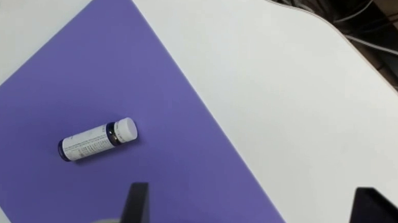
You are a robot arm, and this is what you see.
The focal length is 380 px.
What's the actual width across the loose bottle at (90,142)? Just about 0.025 m.
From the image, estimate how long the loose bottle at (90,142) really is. Best guess, 0.081 m.
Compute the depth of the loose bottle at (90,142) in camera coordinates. I'd estimate 0.364 m.
